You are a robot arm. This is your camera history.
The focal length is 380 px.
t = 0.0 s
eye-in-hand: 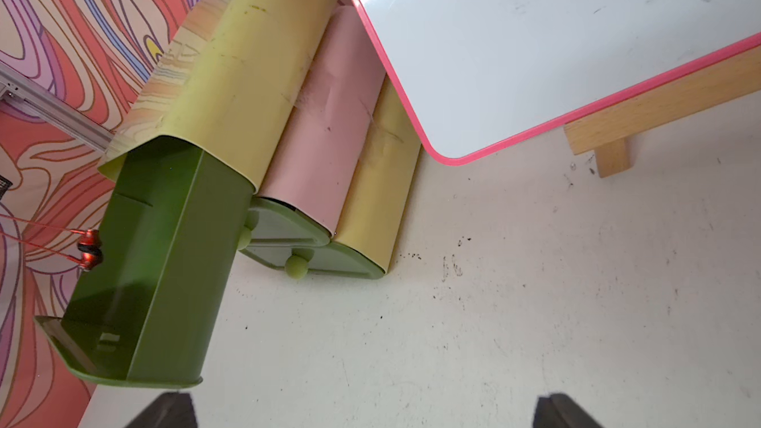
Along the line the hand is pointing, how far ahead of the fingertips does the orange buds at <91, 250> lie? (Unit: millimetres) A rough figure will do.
About 232 millimeters along the axis.
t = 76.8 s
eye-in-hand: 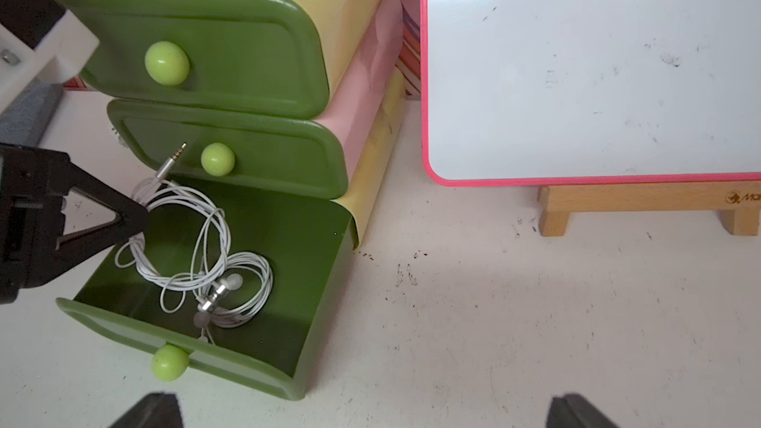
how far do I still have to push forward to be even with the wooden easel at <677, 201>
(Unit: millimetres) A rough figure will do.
210 millimeters along the approach axis.
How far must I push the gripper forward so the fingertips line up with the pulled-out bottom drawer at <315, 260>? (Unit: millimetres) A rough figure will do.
The pulled-out bottom drawer at <315, 260>: 232 millimeters.
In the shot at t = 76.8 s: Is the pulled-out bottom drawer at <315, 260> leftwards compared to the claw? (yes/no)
Yes
